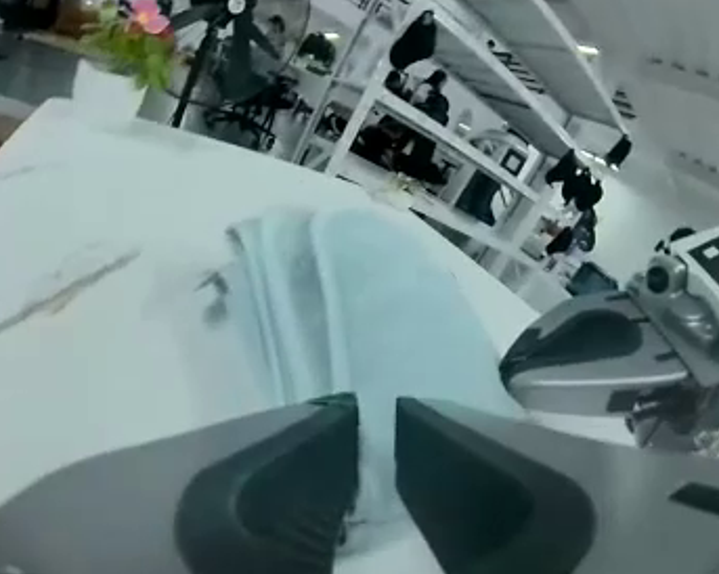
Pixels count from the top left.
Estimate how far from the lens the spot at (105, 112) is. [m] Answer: 0.265 metres.
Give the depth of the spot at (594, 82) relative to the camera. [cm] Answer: 141.3 centimetres.
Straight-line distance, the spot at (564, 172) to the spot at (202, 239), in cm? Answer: 216.8 centimetres.
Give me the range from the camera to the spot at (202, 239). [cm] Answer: 22.9 centimetres.
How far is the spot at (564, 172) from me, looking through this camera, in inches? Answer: 67.2 inches.
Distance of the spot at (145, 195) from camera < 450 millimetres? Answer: Yes.
